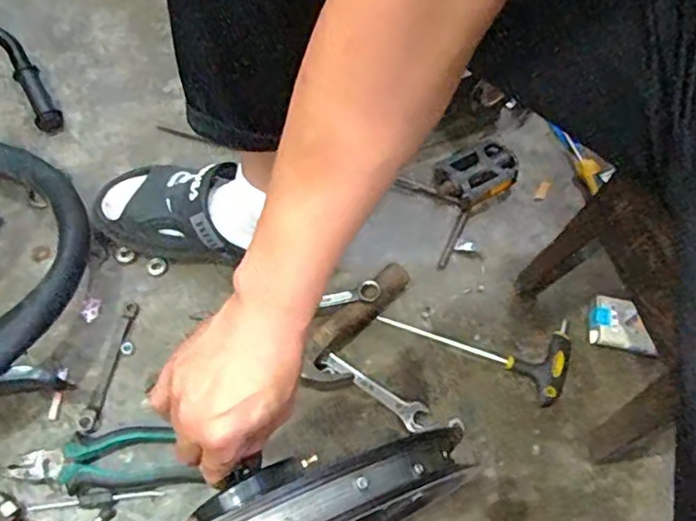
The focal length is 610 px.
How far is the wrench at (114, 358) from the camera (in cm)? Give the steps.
Opposite edges: (138, 304), (86, 433)
Physical size across the view ≈ 14.5 cm
Size in pixels = √((138 − 86)² + (433 − 304)²) = 139 px
Distance from the camera = focal length × physical size ÷ size in pixels = 610 × 14.5 ÷ 139 = 63.6 cm
